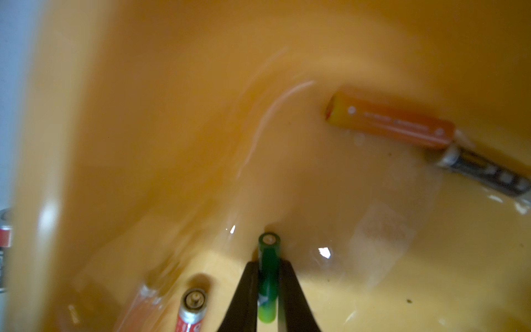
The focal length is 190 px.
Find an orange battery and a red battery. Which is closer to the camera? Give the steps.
Orange battery: at (354, 113), depth ≈ 6.7 cm
Red battery: at (192, 309), depth ≈ 9.0 cm
Comparison: 6.7 < 9.0
Closer to the camera: orange battery
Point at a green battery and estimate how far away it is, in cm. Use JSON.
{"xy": [268, 240], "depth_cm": 8.5}
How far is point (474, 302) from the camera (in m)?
0.087
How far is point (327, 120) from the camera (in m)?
0.071
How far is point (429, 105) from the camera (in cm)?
6.9
